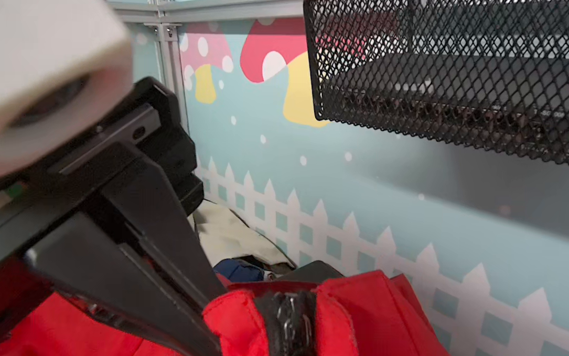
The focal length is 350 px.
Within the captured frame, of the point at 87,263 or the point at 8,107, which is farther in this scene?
the point at 87,263

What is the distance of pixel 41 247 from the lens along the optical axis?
0.357 ft

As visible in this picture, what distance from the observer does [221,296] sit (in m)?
0.124

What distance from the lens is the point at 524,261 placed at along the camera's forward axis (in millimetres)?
341

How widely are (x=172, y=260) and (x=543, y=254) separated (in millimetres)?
363

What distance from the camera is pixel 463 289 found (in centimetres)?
39.5

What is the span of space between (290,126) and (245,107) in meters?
0.115

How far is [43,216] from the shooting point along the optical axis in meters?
0.113

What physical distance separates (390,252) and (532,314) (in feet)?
0.562

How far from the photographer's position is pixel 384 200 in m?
0.454

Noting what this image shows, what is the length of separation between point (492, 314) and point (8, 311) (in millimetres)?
427

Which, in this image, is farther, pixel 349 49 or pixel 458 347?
pixel 458 347

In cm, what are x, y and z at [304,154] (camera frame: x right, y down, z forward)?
(3.5, -3.4, 54.8)

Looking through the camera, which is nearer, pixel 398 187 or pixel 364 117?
pixel 364 117

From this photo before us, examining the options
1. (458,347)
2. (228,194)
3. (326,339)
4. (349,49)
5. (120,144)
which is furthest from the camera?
(228,194)

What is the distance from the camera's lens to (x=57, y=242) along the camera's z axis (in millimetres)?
110

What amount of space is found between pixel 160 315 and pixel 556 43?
0.194m

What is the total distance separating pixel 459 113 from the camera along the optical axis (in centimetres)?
19.6

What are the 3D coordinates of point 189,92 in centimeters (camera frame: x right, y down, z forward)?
(-19.2, -16.3, 75.2)

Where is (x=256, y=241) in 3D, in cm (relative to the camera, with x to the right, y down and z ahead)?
(-4.8, 10.8, 64.8)

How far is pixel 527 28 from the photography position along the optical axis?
15.7 centimetres

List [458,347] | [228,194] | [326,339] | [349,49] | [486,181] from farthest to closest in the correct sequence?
1. [228,194]
2. [458,347]
3. [486,181]
4. [349,49]
5. [326,339]
